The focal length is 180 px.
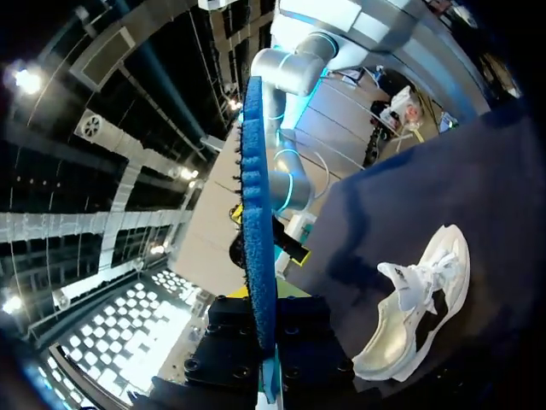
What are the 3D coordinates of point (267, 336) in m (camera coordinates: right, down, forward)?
(-0.002, 0.054, 0.063)

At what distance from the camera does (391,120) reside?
1.846 m

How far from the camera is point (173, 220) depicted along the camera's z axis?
7.210 meters

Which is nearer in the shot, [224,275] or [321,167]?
[321,167]

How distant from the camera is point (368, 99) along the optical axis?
225.3 centimetres

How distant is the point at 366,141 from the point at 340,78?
48.60 inches

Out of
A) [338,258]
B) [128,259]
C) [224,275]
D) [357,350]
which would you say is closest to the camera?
[357,350]

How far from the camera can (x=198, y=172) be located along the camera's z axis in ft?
23.888

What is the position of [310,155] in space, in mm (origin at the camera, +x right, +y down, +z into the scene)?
(503, -680, 2199)

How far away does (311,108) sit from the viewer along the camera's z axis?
226.8 centimetres

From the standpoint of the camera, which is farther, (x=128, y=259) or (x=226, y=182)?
(x=128, y=259)

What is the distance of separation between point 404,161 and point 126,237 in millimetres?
7660

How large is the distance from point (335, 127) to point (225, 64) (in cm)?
535.6

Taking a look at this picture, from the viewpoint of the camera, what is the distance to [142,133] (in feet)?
13.341

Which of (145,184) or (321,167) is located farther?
(145,184)

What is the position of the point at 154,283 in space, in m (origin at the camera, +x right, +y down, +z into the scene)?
(-5.286, 3.348, 6.433)

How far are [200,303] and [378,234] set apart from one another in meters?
4.247

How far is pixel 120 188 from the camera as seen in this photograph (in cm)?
396.0

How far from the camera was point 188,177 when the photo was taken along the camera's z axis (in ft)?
23.241

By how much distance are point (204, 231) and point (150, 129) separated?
14.597 ft

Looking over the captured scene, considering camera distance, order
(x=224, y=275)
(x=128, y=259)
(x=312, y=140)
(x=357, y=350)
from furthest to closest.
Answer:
1. (x=128, y=259)
2. (x=224, y=275)
3. (x=312, y=140)
4. (x=357, y=350)

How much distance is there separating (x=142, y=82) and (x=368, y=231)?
5.541 m

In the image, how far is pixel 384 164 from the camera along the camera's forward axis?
0.580 meters
